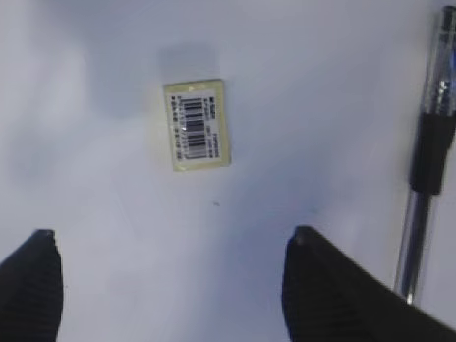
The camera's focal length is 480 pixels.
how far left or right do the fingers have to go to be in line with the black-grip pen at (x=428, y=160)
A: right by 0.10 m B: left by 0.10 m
A
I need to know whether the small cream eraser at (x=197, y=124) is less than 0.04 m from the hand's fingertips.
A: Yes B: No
B
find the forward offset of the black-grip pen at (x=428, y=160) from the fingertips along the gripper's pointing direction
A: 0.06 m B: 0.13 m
A
